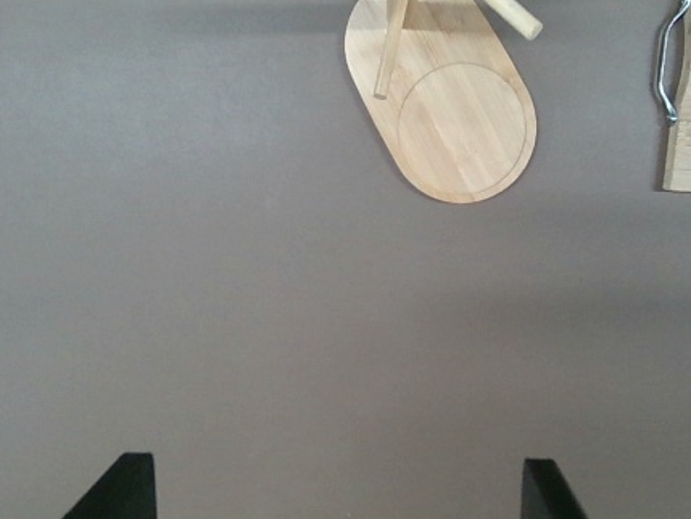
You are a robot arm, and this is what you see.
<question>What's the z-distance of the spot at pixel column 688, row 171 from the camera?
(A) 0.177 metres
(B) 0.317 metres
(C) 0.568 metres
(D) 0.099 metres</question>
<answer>C</answer>
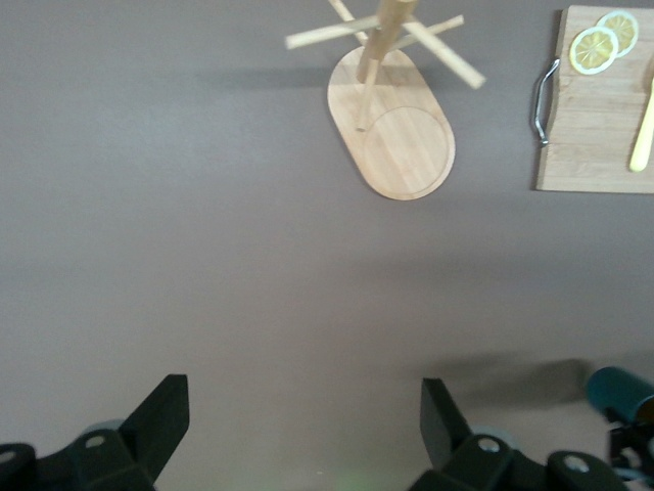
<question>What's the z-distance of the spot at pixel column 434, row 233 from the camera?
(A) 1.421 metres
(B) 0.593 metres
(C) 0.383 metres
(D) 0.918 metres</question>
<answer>B</answer>
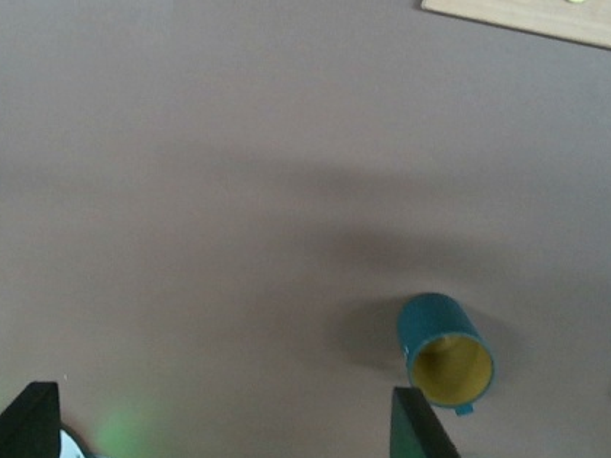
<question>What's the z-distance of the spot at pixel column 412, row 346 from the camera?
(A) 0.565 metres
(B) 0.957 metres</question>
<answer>A</answer>
